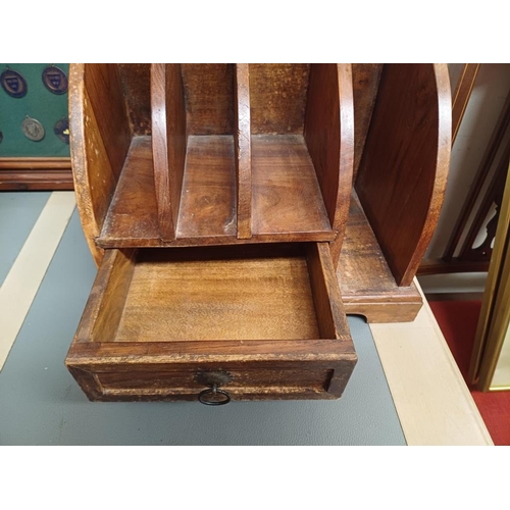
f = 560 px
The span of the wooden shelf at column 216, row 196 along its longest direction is 21.4 cm.
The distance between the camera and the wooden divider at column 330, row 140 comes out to 55.1 cm.
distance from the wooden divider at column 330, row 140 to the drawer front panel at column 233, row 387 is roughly 25.7 cm
